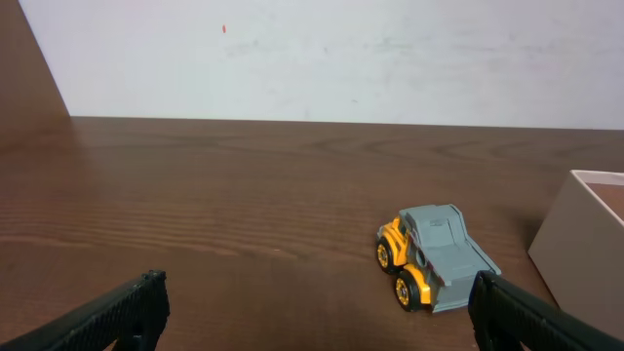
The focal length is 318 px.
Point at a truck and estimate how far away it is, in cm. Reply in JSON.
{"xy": [434, 259], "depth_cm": 24.1}
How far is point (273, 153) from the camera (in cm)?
51.5
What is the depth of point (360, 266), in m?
0.32
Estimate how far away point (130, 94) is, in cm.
63.0
